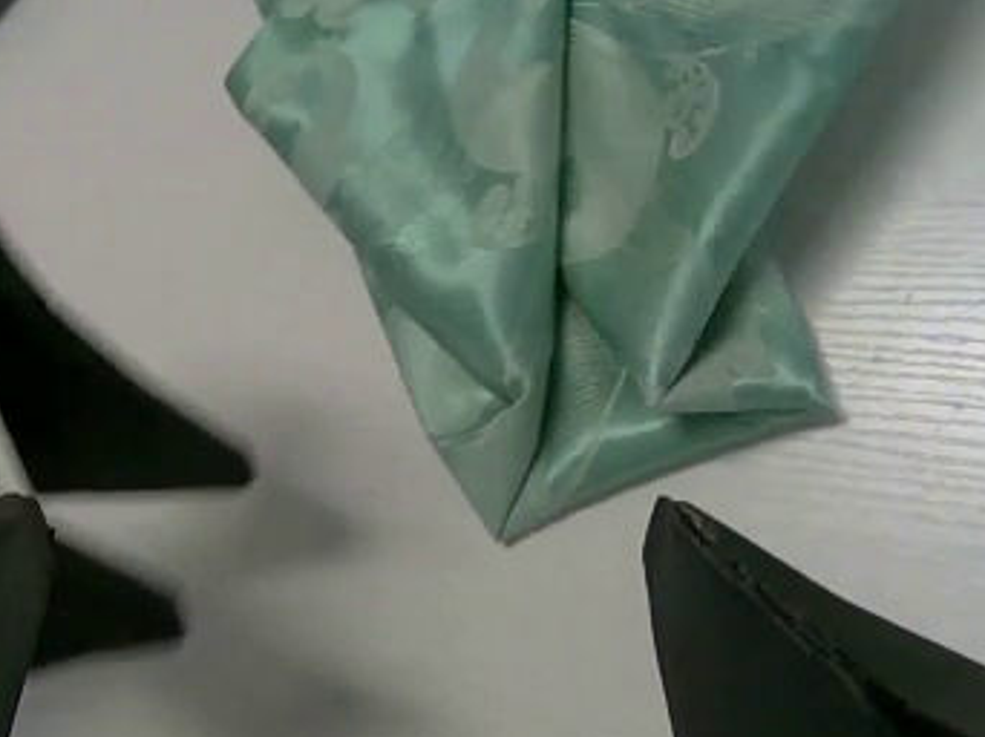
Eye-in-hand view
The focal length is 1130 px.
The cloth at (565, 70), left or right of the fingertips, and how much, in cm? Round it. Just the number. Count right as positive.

6

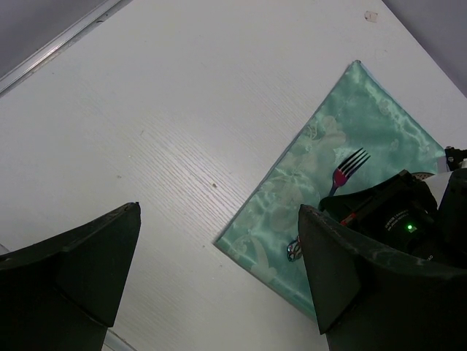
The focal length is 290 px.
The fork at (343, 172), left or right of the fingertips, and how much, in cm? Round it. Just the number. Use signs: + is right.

18

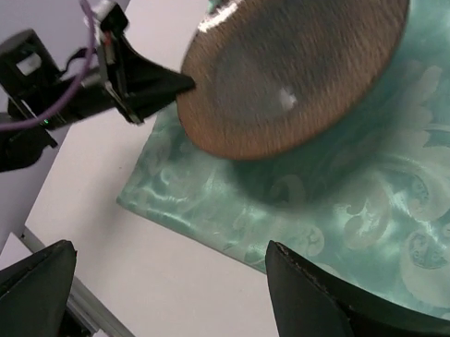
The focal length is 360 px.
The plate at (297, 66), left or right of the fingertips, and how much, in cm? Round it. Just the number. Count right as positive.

12

